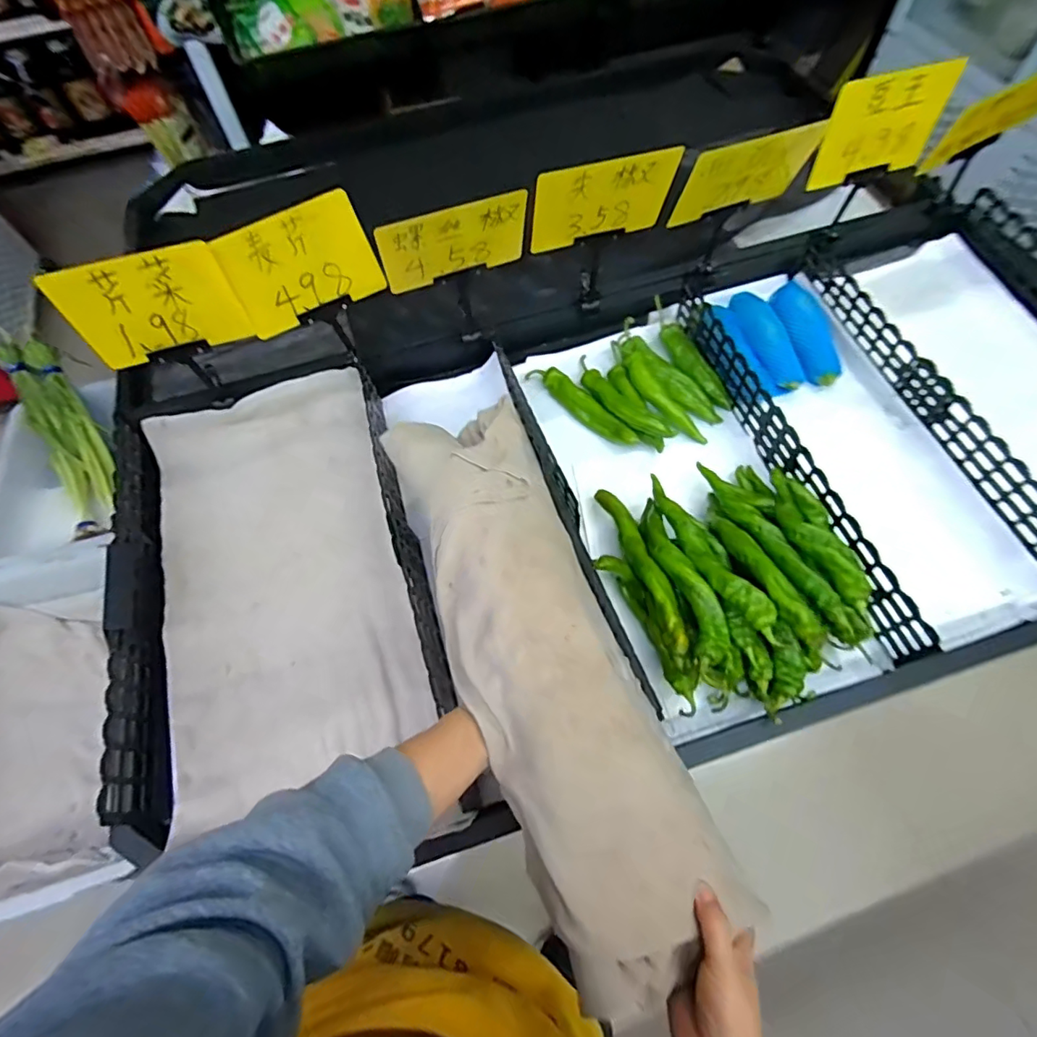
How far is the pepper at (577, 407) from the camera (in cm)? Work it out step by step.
Edges: (539, 370), (628, 446)
Real size: about 19.5 cm
Size in the image = sqrt((628 - 539)^2 + (446 - 370)^2) = 117 px
Focal length: about 530 px
Depth = focal length * real size / size in the image = 530 * 19.5 / 117 = 88.3 cm
